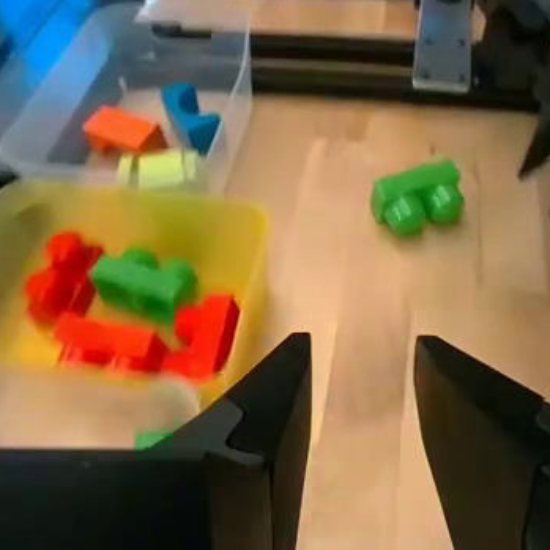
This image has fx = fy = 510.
(1) If the green block seen at <416, 196> were slid sideways to the nearer side edge of the photo, which edge would it reach, right or left?
Options: left | right
Solution: right
(2) Suppose a camera move to centre the green block seen at <416, 196> is too large. Which side of centre will the green block seen at <416, 196> end up on, left or right?
Options: right | left
Solution: left
(3) If the orange block seen at <118, 131> were slid straight up to the top edge of the photo, would it still be in the left half?
Options: no | yes
Solution: yes
